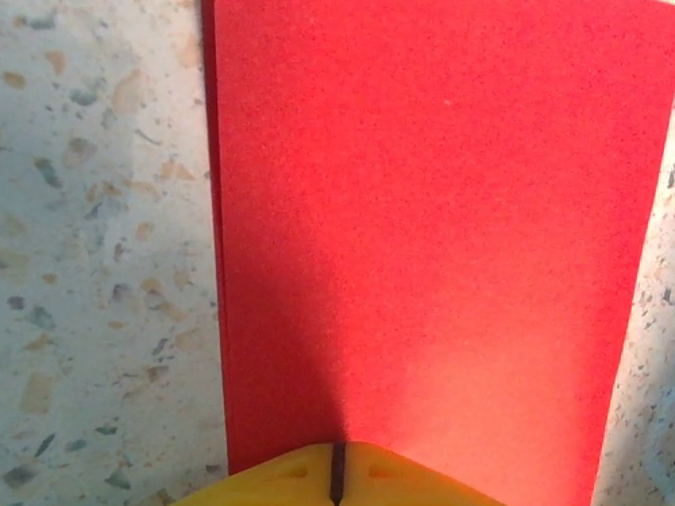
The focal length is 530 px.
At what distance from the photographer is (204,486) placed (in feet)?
0.261

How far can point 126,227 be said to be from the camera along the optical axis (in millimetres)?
66

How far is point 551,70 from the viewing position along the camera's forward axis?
9.4 cm

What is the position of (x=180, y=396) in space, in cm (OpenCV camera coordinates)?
(-2.3, 2.1, 7.5)

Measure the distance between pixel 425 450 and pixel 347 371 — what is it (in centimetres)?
2.8

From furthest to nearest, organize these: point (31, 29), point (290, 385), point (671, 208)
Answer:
1. point (671, 208)
2. point (290, 385)
3. point (31, 29)

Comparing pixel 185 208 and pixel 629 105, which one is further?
pixel 629 105

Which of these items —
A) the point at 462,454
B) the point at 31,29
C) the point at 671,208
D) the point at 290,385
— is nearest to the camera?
the point at 31,29

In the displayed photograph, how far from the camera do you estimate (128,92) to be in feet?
0.208

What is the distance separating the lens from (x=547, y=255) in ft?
0.348

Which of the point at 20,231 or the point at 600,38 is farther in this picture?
the point at 600,38

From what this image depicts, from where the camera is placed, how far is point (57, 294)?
64 mm

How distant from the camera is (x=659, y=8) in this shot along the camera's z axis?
10.7 centimetres

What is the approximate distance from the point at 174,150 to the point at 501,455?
0.093 metres

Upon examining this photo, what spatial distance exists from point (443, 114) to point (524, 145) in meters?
0.020

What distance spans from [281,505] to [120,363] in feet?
0.094

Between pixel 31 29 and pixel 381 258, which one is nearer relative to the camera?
pixel 31 29

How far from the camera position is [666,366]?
5.83 inches

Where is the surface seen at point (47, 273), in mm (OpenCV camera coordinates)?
(-35, 2, 63)

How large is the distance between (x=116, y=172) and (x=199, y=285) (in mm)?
18

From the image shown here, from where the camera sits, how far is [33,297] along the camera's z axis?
0.062 m

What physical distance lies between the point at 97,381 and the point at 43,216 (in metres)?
0.023

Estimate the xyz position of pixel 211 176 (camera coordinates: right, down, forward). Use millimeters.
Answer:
(-17, -10, 71)
